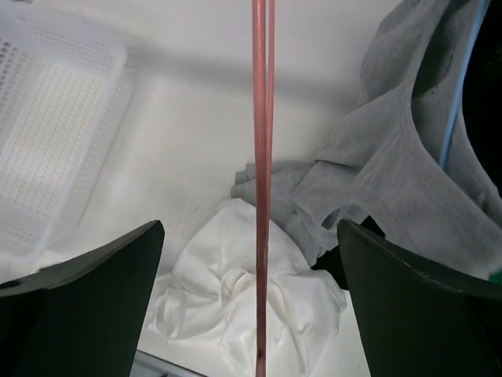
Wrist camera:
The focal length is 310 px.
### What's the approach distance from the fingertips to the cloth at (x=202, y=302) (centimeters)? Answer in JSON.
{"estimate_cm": 8.3}

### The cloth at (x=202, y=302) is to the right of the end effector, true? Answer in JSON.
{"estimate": false}

